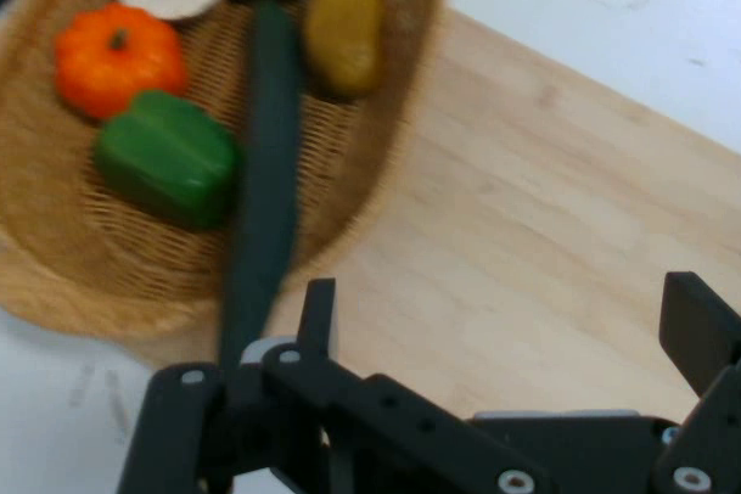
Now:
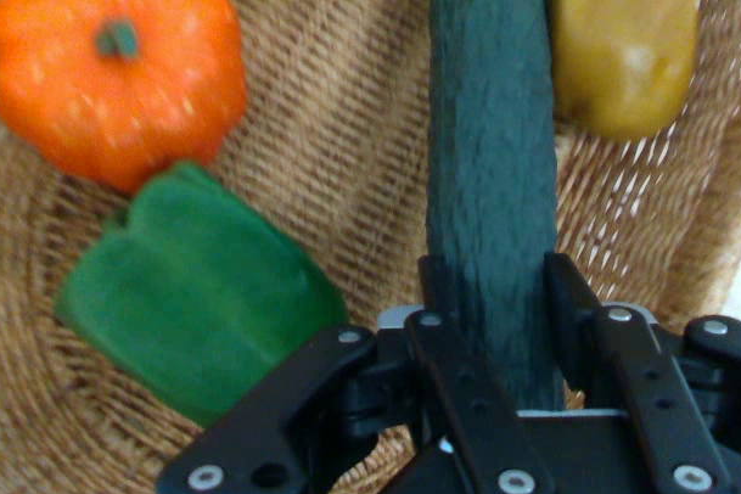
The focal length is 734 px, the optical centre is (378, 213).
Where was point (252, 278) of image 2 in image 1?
[189, 128]
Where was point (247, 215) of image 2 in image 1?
[185, 104]
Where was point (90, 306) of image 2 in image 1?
[113, 143]
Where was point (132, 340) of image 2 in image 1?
[133, 155]
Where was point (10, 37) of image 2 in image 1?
[68, 46]
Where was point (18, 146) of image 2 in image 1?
[67, 118]
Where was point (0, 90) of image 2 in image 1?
[64, 70]
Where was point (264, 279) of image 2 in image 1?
[195, 128]
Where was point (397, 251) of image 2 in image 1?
hidden
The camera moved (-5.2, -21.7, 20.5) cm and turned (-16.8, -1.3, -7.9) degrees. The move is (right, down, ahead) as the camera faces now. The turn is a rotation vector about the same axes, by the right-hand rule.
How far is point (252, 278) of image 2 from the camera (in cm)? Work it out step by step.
In image 1: (189, 128)
Lens distortion: small
Corrected for the turn = (189, 128) rotated by (16.8, 1.3, 7.9) degrees = (221, -130)
Disparity in y = -130 - 278 = -408 px
Pixels from centre = -130 - 213 = -343 px
Depth = (focal length * move down - pixels from centre * move ahead) / disparity = (734 * (-21.7) - (-343) * 20.5) / (-408) = (-15927.8 - (-7031.5)) / (-408) = -8896.3 / (-408) = 21.8 cm
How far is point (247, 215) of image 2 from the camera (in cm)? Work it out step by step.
In image 1: (185, 104)
Lens distortion: small
Corrected for the turn = (185, 104) rotated by (16.8, 1.3, 7.9) degrees = (219, -159)
Disparity in y = -159 - 215 = -374 px
Pixels from centre = -159 - 213 = -372 px
Depth = (focal length * move down - pixels from centre * move ahead) / disparity = (734 * (-21.7) - (-372) * 20.5) / (-374) = (-15927.8 - (-7626)) / (-374) = -8301.8 / (-374) = 22.2 cm
